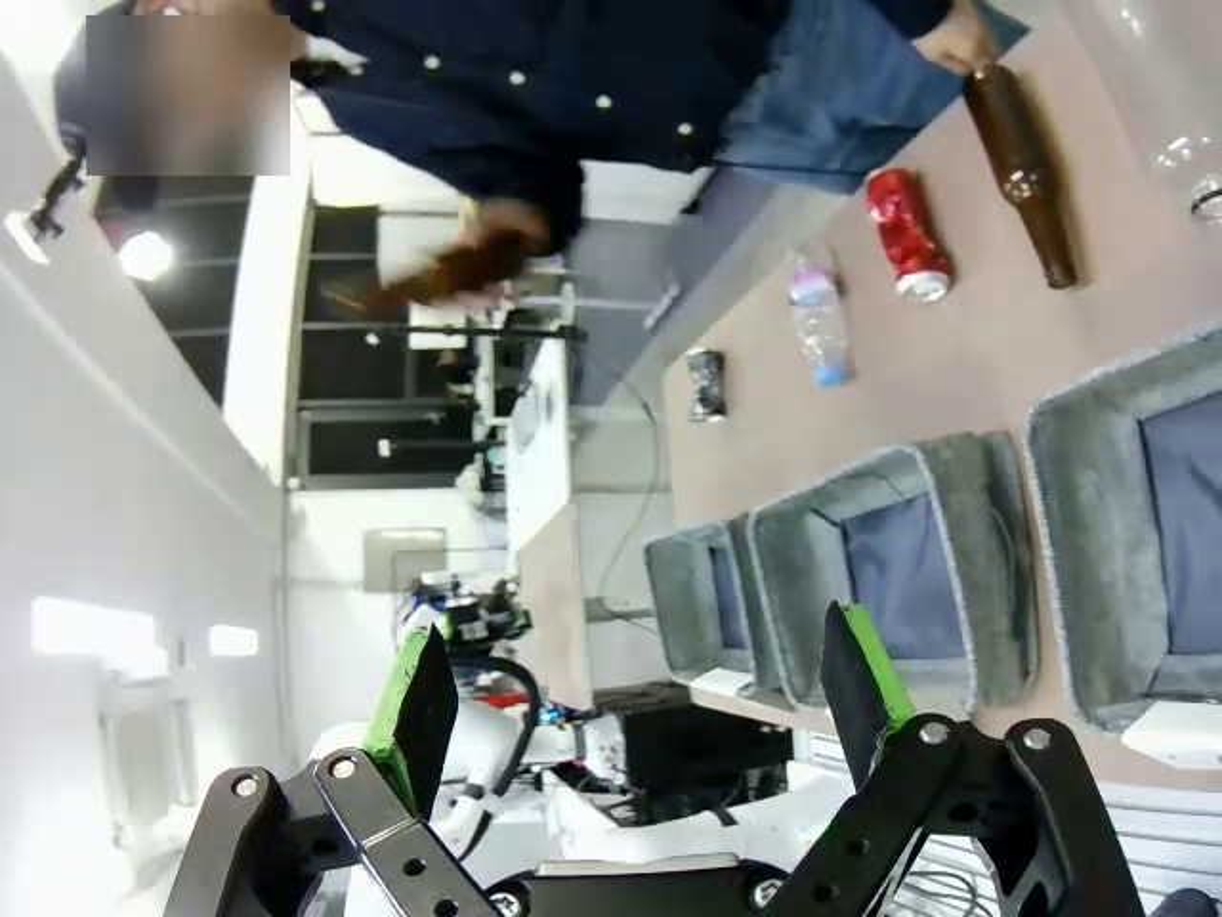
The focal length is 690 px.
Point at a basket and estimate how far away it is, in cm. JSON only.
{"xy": [1070, 554], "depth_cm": 38.1}
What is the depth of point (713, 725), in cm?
200.9
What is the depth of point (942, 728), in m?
0.096
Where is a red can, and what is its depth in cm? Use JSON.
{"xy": [907, 234], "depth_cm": 57.3}
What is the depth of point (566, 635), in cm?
203.9
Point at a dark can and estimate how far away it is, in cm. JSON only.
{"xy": [705, 381], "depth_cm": 102.5}
